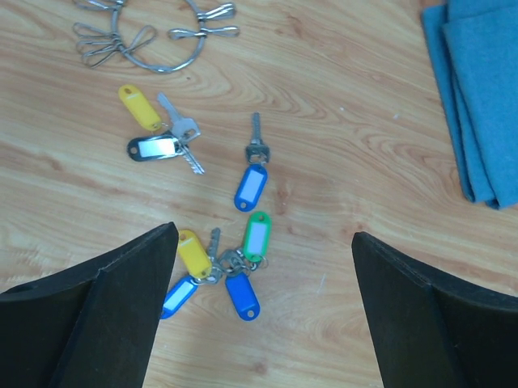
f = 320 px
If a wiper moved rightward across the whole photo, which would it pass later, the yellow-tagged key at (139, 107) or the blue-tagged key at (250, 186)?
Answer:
the blue-tagged key
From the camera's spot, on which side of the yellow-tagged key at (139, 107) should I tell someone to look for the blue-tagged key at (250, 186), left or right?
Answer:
right
